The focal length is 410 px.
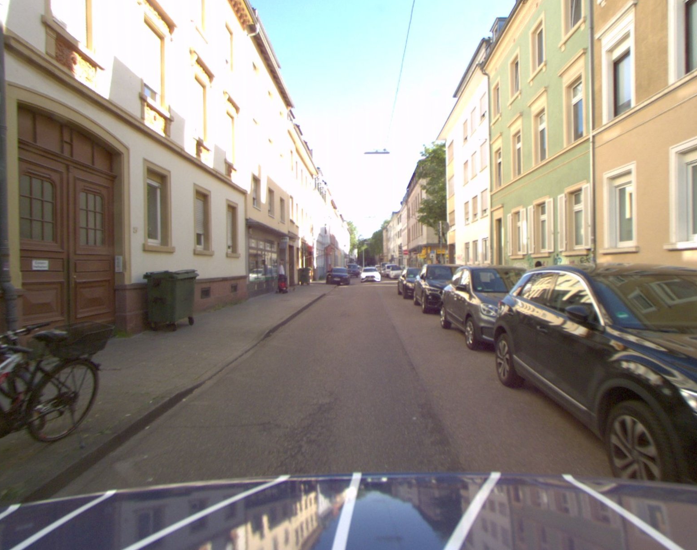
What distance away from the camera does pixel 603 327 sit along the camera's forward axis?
3.05m

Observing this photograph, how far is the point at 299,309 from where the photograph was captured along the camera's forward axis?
15.0 m

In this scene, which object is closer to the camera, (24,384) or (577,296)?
(24,384)

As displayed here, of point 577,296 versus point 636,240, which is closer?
point 577,296

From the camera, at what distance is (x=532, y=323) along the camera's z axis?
4209 mm

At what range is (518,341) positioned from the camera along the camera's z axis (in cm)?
448

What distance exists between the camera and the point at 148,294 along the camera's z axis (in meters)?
9.00

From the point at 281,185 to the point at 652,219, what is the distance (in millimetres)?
19159

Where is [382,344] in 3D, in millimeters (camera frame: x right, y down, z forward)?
(714, 1453, 8579)

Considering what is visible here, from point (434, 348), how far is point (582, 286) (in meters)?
4.69

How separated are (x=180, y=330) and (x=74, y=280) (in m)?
2.89

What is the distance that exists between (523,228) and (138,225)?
13914mm

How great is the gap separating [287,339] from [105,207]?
183 inches

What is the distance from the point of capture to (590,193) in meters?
11.3

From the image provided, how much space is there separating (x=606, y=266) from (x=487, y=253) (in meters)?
11.6

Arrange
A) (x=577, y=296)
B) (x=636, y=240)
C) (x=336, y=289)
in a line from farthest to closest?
1. (x=336, y=289)
2. (x=636, y=240)
3. (x=577, y=296)

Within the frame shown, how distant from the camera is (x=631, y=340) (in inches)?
114

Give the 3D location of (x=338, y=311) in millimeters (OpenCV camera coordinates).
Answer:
(-346, 1318, 15050)

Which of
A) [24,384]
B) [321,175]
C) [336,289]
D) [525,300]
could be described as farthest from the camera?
[321,175]

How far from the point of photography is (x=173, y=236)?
10950mm

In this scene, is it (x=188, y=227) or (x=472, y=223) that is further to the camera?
(x=472, y=223)

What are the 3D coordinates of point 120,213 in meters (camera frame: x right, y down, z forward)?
(-4.72, -1.28, 8.61)

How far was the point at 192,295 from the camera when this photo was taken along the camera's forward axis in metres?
9.97
